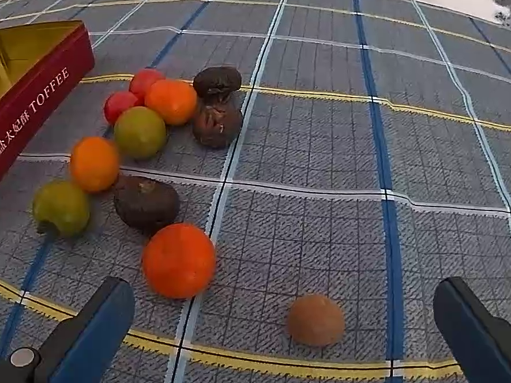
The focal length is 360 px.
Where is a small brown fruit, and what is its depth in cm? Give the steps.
Location: (316, 318)
Edges: (286, 320), (344, 320)
Size in the image = 344 - 286 = 58 px
True size ≈ 2.7 cm
Depth = focal length × true size / size in the image = 360 × 2.7 / 58 = 16.8 cm
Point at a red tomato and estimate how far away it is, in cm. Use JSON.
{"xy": [117, 102], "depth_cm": 23.8}
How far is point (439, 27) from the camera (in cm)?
44.4
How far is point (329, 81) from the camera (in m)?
0.314
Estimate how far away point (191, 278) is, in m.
0.157
